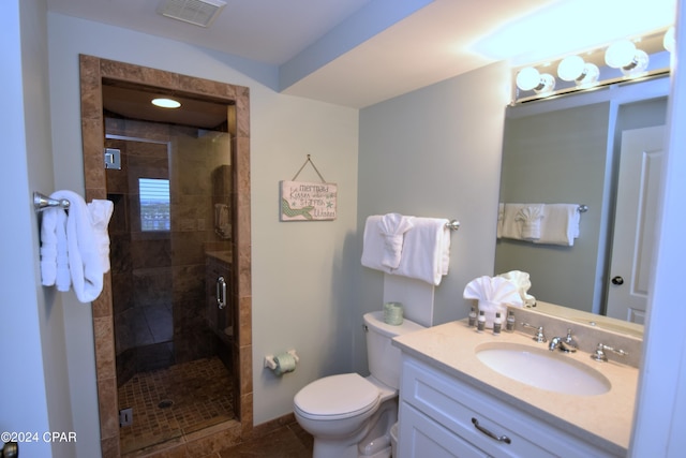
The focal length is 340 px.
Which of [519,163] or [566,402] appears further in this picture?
[519,163]

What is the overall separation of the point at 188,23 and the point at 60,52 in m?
0.59

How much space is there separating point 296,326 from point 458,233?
1278mm

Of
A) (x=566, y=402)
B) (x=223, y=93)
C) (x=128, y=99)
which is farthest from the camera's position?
(x=128, y=99)

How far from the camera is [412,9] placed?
124 cm

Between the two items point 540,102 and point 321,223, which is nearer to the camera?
point 540,102

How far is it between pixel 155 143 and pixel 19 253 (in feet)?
7.18

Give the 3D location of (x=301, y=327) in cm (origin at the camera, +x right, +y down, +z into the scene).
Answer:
(-29, 70, 241)

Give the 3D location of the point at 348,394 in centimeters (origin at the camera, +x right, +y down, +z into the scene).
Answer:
(3, 91, 186)

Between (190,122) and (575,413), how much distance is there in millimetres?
3152

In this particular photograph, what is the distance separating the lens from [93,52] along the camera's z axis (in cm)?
163

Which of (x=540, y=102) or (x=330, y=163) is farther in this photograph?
(x=330, y=163)

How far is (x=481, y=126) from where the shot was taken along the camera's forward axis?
1752 millimetres

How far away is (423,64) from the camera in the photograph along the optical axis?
171cm

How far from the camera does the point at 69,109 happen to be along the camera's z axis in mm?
1588

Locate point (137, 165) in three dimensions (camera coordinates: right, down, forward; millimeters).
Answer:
(-1656, -510, 2727)

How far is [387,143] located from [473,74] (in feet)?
2.29

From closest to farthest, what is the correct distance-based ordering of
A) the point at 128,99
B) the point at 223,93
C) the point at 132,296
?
the point at 223,93
the point at 128,99
the point at 132,296

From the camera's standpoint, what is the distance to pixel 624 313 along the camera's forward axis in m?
1.32

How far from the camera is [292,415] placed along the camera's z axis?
238cm

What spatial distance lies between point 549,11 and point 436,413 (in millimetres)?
1571

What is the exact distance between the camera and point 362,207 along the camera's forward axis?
2.55 metres

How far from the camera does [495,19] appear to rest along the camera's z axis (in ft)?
4.18
